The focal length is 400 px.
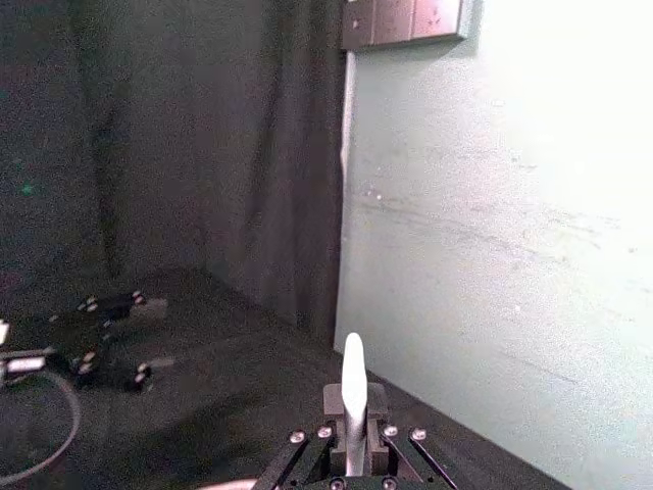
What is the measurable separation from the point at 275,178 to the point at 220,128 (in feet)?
0.509

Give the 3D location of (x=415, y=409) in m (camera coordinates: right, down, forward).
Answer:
(0.105, 0.192, 0.467)

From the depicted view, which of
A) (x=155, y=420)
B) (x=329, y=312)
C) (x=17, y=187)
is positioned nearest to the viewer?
(x=155, y=420)

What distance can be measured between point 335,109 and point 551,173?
44.4cm

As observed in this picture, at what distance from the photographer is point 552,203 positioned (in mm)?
626

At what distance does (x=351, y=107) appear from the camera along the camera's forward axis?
0.878 metres

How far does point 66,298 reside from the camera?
71.0cm

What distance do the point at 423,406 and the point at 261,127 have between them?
0.627m

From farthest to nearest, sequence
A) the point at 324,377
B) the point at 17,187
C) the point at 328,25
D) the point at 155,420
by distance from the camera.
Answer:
the point at 328,25 > the point at 17,187 > the point at 324,377 > the point at 155,420

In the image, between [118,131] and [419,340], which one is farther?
[419,340]

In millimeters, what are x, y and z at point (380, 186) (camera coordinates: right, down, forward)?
(116, -127, 859)

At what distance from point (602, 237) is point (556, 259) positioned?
0.235 feet

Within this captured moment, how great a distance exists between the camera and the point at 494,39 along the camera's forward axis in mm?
647

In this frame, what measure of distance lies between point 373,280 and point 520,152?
1.328 feet

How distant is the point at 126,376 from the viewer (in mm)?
341

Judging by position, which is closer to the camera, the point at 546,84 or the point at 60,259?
the point at 546,84

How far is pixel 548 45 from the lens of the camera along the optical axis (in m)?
0.595

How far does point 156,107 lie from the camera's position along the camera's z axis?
0.742m

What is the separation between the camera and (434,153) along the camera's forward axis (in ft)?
2.484

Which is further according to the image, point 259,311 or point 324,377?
point 259,311

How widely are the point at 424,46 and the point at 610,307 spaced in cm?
53.7

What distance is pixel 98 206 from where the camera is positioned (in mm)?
746

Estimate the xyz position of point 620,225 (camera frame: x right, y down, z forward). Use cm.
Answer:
(42.0, -2.9, 56.7)
